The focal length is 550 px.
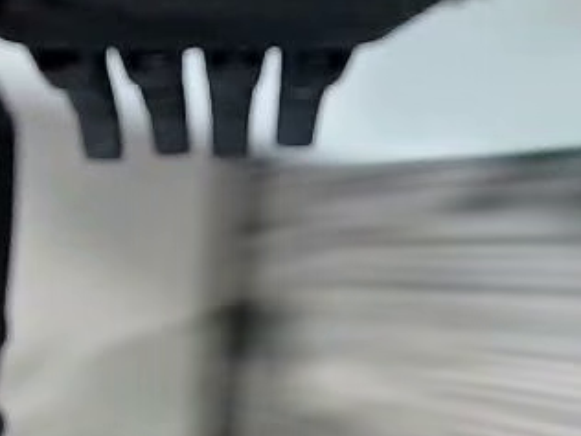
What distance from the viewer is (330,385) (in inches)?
34.15

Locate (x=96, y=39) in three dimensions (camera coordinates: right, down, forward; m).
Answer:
(-0.027, -0.025, 0.073)

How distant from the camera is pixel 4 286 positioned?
0.09m

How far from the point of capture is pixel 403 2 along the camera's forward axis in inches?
2.76

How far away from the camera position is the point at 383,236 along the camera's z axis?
2.679ft

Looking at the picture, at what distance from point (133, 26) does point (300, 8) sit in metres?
0.02

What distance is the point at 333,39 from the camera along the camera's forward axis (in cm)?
7.9

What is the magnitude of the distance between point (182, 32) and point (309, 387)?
87.2 cm

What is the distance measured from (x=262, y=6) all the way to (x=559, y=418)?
67.7 centimetres

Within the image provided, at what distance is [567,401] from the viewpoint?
0.63 m

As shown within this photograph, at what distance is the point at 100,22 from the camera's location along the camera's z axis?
67 mm

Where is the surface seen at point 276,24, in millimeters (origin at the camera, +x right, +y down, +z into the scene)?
(-2, -26, 72)

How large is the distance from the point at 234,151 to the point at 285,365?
837 millimetres

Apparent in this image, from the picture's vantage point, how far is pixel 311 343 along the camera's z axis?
2.950 ft

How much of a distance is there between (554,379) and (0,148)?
67.2cm

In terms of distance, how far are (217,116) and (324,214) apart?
78.3 centimetres

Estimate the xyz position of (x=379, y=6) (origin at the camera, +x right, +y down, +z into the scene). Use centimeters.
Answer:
(1.1, -2.7, 7.0)

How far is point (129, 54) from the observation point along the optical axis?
0.09 m
